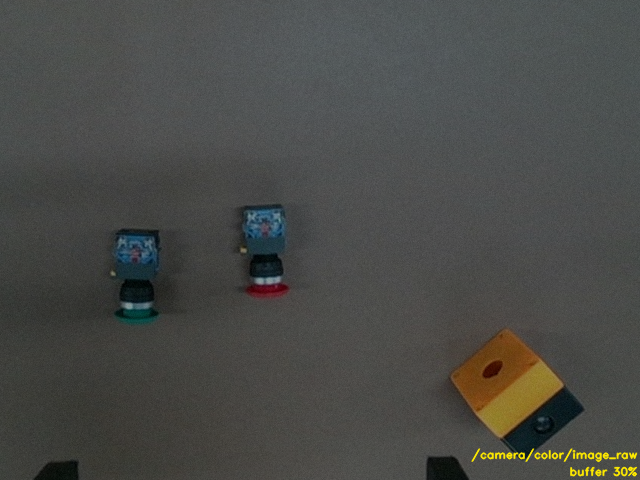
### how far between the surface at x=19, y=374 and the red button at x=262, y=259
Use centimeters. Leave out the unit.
25.4

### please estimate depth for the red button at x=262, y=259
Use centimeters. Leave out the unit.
50.5

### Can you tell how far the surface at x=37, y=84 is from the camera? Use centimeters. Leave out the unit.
47.6

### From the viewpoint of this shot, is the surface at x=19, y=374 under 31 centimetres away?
no

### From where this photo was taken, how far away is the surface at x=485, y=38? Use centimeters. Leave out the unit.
50.6

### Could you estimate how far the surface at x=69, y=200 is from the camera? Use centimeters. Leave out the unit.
49.9

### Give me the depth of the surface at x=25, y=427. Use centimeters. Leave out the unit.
53.9

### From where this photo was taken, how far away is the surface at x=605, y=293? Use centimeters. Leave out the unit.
57.0

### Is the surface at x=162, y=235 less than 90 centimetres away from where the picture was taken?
yes

